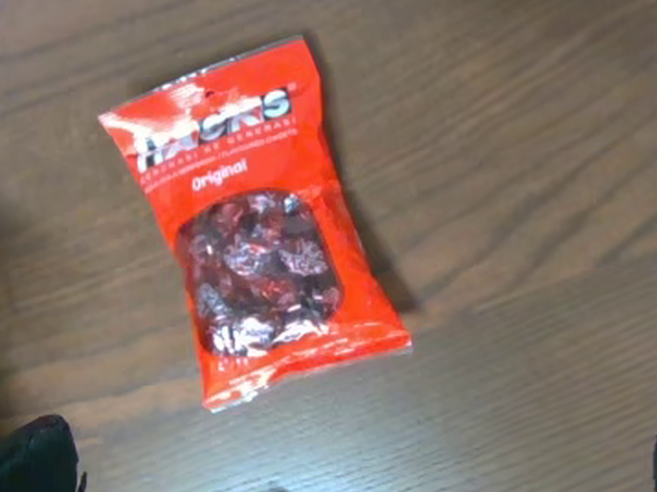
### Compute the lateral displacement of the red bag seen at <250, 217> from the center of the fingertips.
A. right by 5 centimeters
B. left by 5 centimeters
B

### How far should I advance the hand so its fingertips are level with the red bag seen at <250, 217>?
A. 33 centimeters
B. 20 centimeters
B

